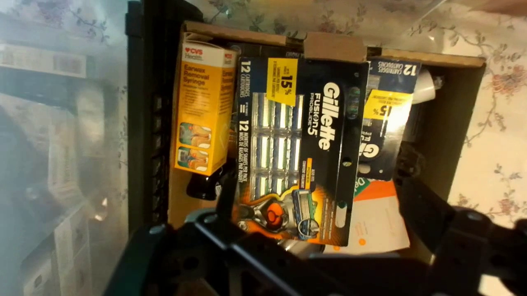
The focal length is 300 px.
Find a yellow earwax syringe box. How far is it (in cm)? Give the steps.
Location: (201, 107)
Edges: (196, 173), (209, 44)
Apparent span = √((209 - 196)² + (173 - 44)²) = 130 px
Physical span ≈ 13.2 cm
Distance = focal length × physical span / apparent span = 300 × 13.2 / 130 = 30.5 cm
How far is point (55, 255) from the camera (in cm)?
28.3
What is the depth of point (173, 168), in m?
0.325
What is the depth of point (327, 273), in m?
0.082
